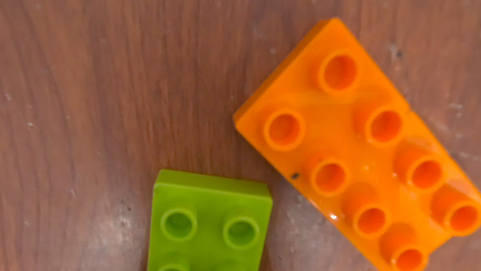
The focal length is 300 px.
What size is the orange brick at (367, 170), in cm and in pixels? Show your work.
Actual span ≈ 6.7 cm
Edge pixels: (280, 64), (433, 250)
Span in the image = sqrt((433 - 280)^2 + (250 - 64)^2) = 241 px
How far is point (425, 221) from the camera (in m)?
0.082
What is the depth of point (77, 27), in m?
0.075
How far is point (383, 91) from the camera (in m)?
0.070
